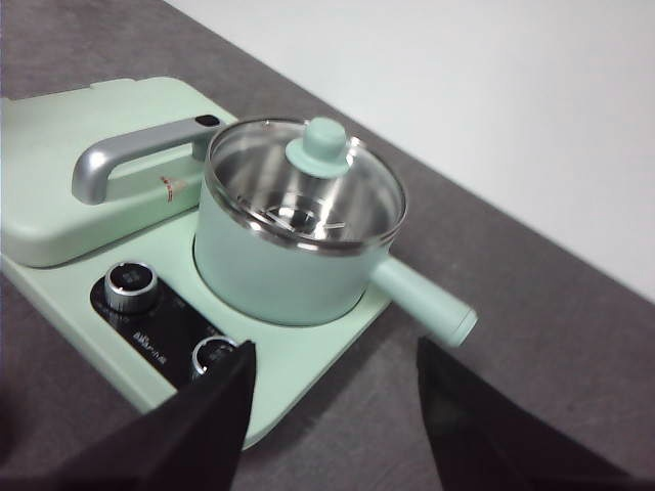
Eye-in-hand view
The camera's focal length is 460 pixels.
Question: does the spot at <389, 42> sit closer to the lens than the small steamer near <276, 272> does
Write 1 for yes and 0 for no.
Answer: 0

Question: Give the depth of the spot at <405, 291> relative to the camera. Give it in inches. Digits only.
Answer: 13.4

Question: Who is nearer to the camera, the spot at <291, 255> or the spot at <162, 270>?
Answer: spot at <291, 255>

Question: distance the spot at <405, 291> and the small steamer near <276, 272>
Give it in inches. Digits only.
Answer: 3.8

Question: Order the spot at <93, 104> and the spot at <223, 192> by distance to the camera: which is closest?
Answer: spot at <223, 192>

